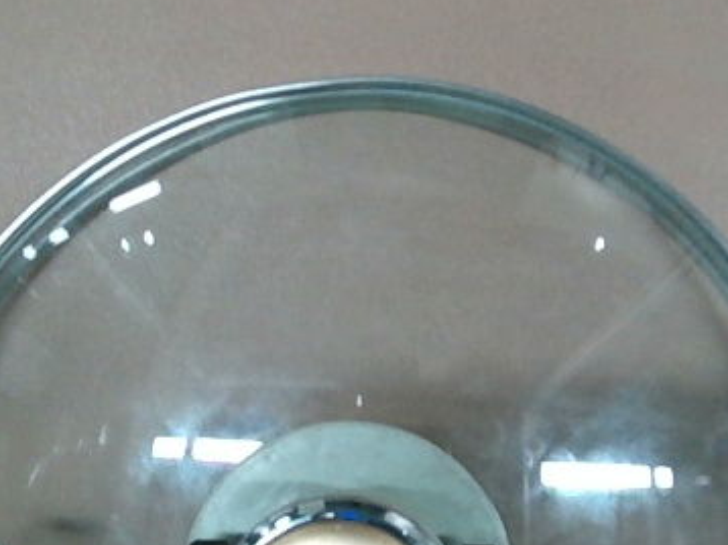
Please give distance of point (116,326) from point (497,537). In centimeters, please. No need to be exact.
11cm.

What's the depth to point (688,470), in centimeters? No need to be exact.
20cm.

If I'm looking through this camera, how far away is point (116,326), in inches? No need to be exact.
8in.

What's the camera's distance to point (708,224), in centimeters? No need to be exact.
20cm.

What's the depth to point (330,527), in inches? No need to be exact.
5in.

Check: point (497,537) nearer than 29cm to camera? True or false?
True.

